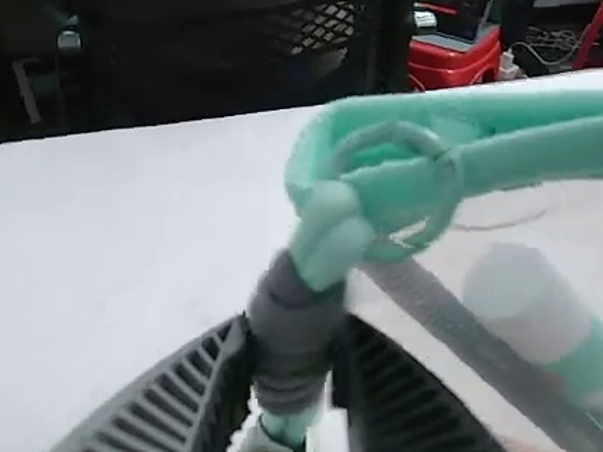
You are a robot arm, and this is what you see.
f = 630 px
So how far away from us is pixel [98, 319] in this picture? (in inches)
I'd estimate 13.8 inches.

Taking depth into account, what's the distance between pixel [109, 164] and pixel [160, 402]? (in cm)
Estimated: 39.0 centimetres.

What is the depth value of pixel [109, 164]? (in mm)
Approximately 463 millimetres.

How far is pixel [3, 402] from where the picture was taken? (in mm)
The camera is 314 millimetres from pixel [3, 402].

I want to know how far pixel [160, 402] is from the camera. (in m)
It's about 0.099 metres away.

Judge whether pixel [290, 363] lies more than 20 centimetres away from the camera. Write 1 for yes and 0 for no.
0

